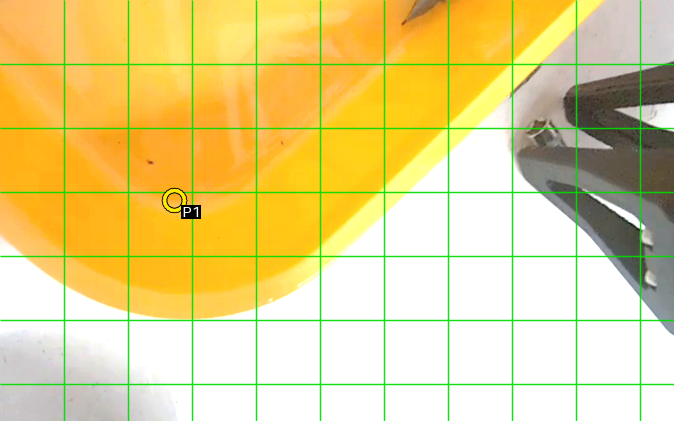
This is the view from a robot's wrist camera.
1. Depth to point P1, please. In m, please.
0.17
